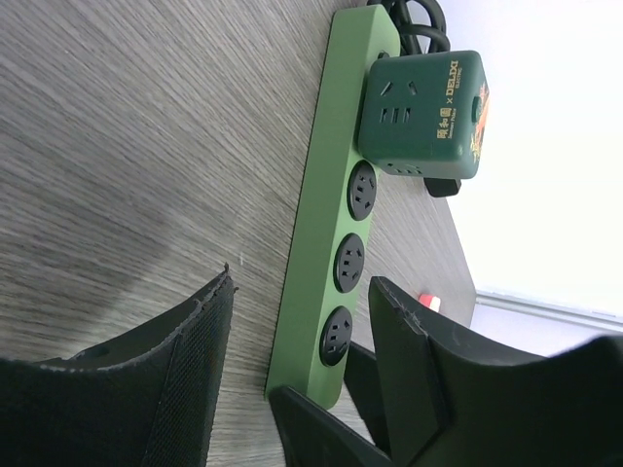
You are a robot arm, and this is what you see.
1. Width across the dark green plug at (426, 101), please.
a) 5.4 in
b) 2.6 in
b
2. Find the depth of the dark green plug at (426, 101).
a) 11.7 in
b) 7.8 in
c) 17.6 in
b
